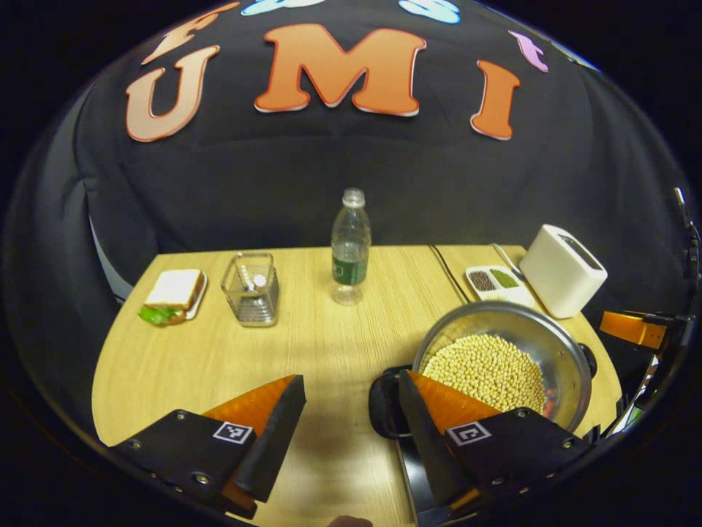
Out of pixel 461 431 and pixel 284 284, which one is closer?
pixel 461 431

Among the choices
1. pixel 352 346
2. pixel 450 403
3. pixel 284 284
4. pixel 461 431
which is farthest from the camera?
pixel 284 284

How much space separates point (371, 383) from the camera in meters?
0.257

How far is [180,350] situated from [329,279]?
0.299 m

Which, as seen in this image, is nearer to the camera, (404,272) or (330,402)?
(330,402)

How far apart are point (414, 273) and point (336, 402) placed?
1.006 ft

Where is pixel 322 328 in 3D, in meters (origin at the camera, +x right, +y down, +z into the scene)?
(-0.041, 0.108, 0.331)

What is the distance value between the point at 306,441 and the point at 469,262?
49.0 centimetres

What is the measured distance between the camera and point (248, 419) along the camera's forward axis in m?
0.078

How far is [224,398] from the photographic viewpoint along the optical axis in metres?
0.218

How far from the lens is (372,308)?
36.9 centimetres

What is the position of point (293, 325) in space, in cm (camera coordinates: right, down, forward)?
(-8.6, 10.6, 33.4)

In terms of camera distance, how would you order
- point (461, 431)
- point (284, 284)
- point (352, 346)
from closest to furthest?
1. point (461, 431)
2. point (352, 346)
3. point (284, 284)

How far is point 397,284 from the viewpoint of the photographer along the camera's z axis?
1.379 feet

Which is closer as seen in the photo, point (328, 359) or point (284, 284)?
point (328, 359)

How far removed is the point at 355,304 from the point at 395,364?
0.132m

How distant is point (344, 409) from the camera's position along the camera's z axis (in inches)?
8.86

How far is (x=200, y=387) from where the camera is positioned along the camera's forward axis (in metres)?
0.224

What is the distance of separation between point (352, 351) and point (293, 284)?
0.181m

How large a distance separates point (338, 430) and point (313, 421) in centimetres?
3.2

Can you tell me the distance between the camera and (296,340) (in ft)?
1.017

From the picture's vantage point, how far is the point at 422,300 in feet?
1.261

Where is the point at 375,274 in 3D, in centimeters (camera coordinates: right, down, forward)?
(4.7, 2.4, 44.3)
